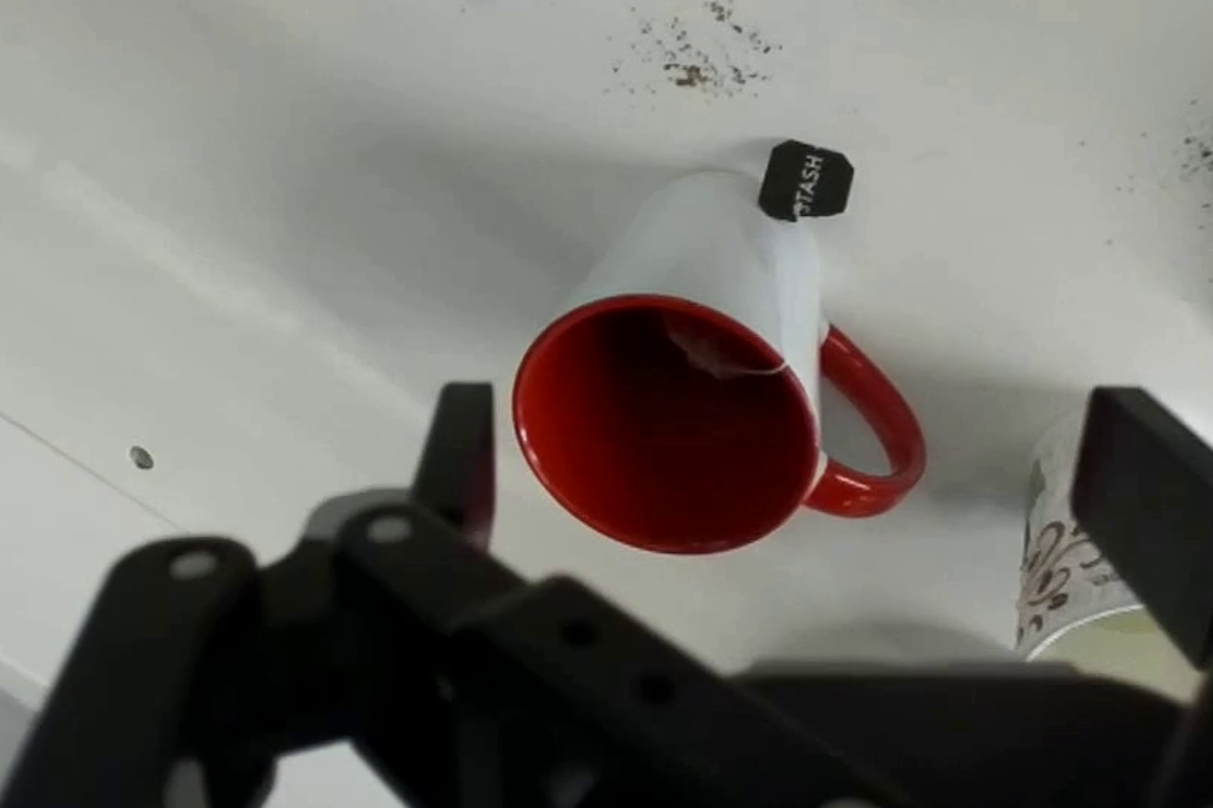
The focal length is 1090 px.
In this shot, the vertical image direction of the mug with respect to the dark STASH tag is down.
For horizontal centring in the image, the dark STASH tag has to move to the left.
